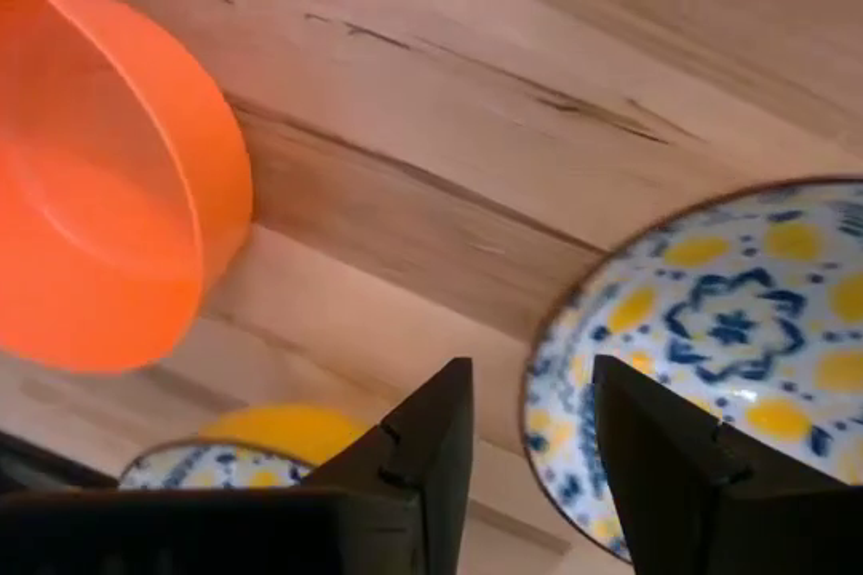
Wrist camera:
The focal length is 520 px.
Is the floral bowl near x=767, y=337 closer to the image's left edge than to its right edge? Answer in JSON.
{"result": "no"}
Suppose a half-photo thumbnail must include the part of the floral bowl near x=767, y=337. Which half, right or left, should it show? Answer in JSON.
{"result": "right"}
